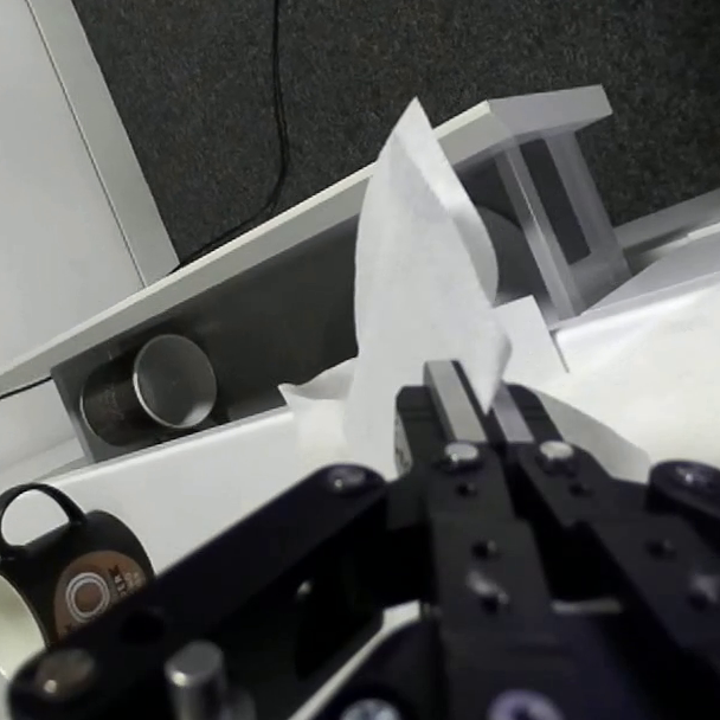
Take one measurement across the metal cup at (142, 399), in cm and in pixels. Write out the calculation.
True span ≈ 12.8 cm
Opposite edges: (90, 429), (210, 362)
Span in the image = √((210 − 90)² + (429 − 362)²) = 137 px
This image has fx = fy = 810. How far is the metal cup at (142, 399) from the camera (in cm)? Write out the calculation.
Depth = focal length × true span ÷ span in the image = 810 × 12.8 ÷ 137 = 75.7 cm
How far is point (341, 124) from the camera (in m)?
1.45
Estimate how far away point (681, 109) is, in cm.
109.8
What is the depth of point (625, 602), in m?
0.09
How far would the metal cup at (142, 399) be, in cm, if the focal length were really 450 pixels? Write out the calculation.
Depth = focal length × true span ÷ span in the image = 450 × 12.8 ÷ 137 = 42.0 cm
